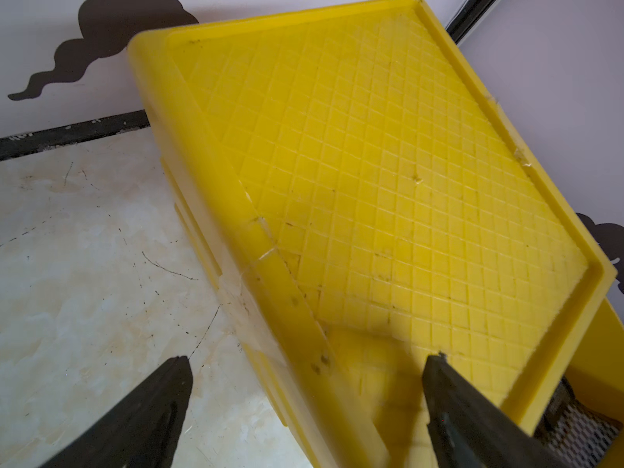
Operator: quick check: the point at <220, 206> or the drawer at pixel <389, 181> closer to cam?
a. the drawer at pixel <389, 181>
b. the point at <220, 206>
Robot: b.
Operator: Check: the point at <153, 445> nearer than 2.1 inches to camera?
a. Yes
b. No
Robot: b.
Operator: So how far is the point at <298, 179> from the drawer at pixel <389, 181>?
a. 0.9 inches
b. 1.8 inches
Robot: b.
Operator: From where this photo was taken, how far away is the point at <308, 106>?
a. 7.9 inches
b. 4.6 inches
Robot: b.
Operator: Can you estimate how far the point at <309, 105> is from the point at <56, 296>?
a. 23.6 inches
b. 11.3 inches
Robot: b.
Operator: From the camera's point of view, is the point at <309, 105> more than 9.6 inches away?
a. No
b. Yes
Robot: a.
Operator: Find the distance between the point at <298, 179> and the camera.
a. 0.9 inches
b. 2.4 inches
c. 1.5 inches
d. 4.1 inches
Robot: d.
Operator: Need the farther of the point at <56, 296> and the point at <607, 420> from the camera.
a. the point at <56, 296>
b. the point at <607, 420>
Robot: a.
